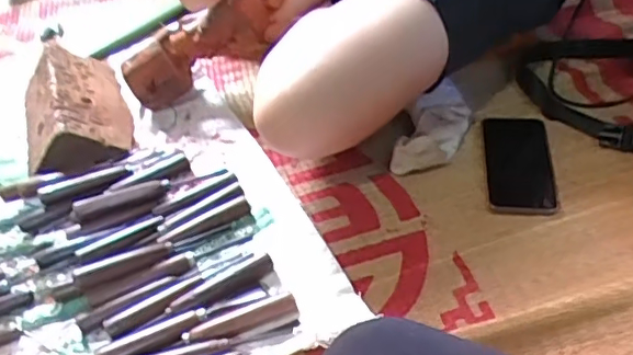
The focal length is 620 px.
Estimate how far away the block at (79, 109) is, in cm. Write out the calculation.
Endpoints: (55, 42), (55, 171)
True size: about 17.1 cm
Size in pixels = 171 - 42 = 129 px
Distance from the camera = focal length * true size / size in pixels = 620 * 17.1 / 129 = 82.2 cm
